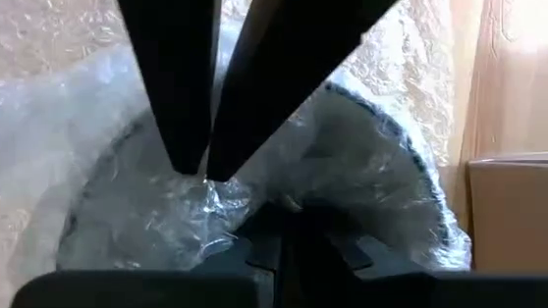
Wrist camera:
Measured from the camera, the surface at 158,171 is 85mm away.
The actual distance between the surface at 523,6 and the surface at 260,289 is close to 208mm.
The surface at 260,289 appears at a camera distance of 38mm.
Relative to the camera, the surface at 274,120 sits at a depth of 63mm.
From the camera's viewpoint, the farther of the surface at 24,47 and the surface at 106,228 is the surface at 24,47.
